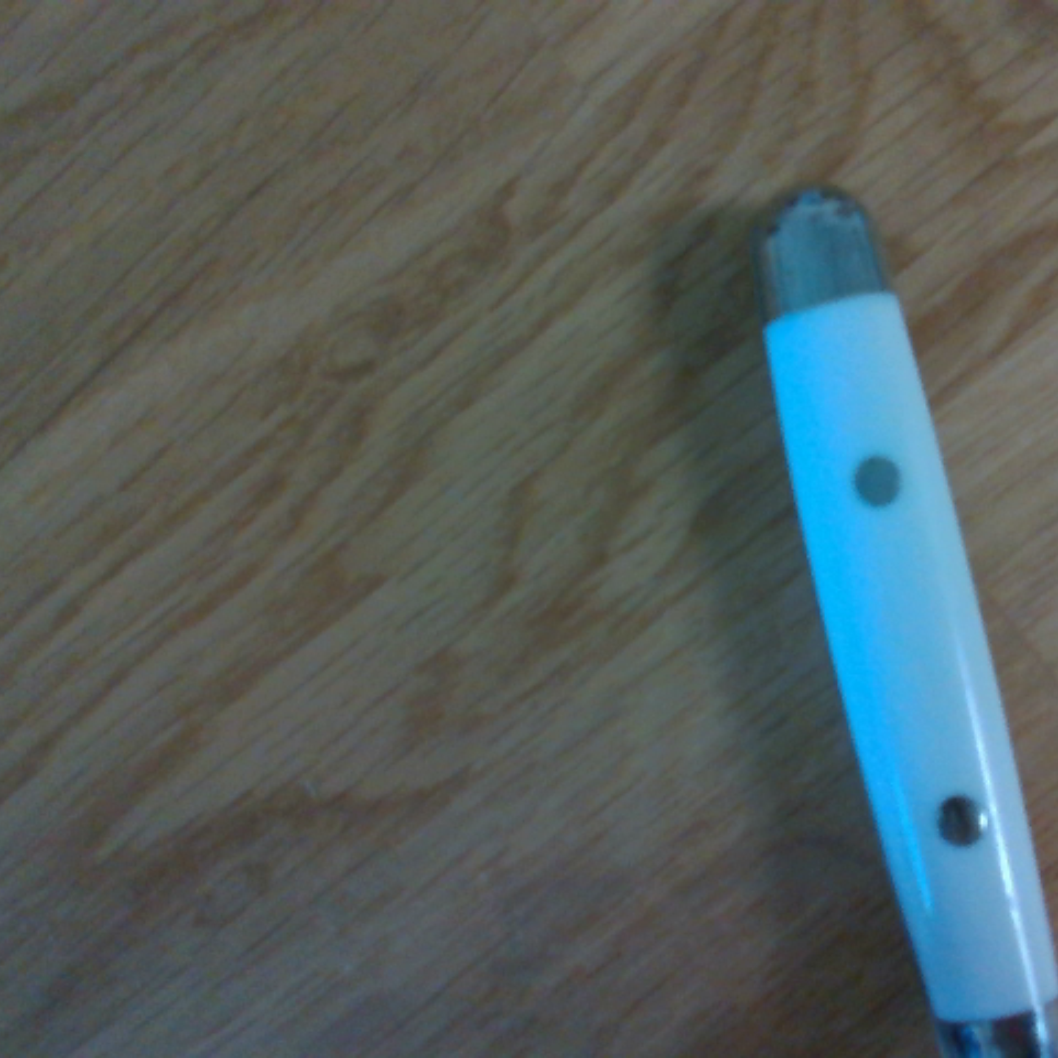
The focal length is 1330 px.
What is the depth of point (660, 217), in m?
0.151
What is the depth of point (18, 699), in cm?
14.5
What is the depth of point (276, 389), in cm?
14.8
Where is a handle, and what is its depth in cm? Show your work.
Pixel: (900, 638)
Endpoints: (830, 649), (980, 611)
Span in the image = sqrt((980 - 830)**2 + (649 - 611)**2) = 155 px
Physical span ~ 1.6 cm
Distance = focal length * physical span / span in the image = 1330 * 1.6 / 155 = 13.7 cm
